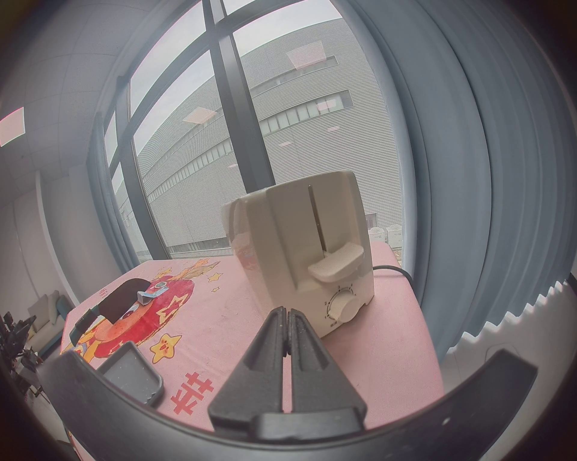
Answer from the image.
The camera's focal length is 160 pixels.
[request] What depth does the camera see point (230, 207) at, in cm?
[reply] 12 cm, roughly.
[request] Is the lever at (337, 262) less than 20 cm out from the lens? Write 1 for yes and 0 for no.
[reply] 1
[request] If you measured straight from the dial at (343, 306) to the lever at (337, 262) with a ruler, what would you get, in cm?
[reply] Somewhere around 4 cm.
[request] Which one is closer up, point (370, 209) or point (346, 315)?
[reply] Point (346, 315), by the look of it.
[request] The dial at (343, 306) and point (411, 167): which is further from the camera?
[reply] Point (411, 167), it's more distant.
